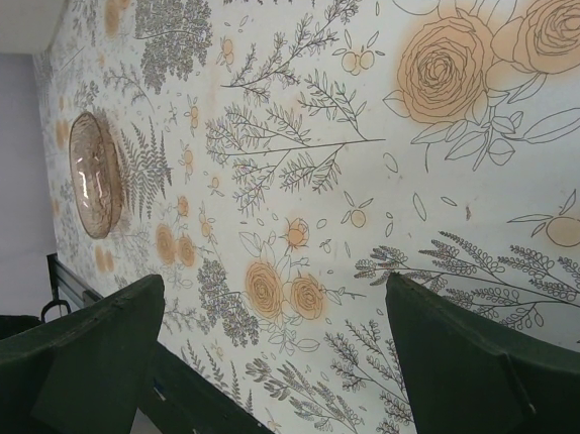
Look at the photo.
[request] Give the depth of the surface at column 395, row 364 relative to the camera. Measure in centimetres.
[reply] ~19.8 cm
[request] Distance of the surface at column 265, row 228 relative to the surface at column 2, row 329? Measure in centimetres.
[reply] ~39.0 cm
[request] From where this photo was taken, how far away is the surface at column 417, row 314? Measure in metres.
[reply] ~0.115 m
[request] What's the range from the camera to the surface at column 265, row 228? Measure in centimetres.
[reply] ~26.1 cm
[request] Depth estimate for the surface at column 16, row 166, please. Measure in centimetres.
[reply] ~69.4 cm
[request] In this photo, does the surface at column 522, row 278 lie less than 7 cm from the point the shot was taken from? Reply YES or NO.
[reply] NO
